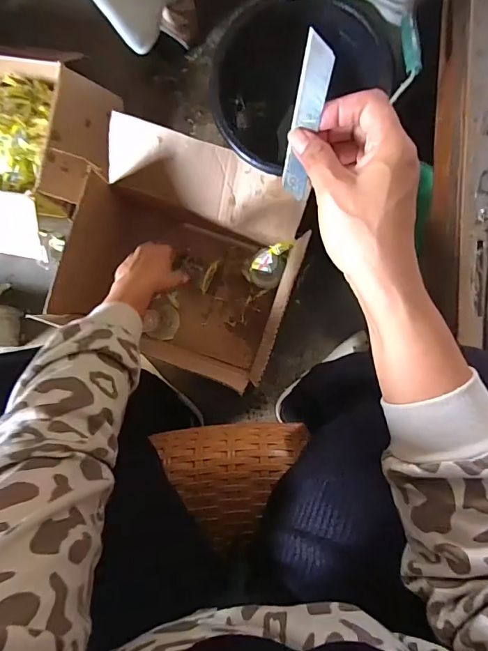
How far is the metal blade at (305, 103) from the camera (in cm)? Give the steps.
Edge pixels: (322, 38), (292, 195)
Physical size ≈ 10.8 cm
Apparent size = sqrt((322 - 292)^2 + (195 - 38)^2) = 160 px
Focal length ≈ 430 px
Distance from the camera = focal length * physical size / apparent size = 430 * 10.8 / 160 = 29.0 cm
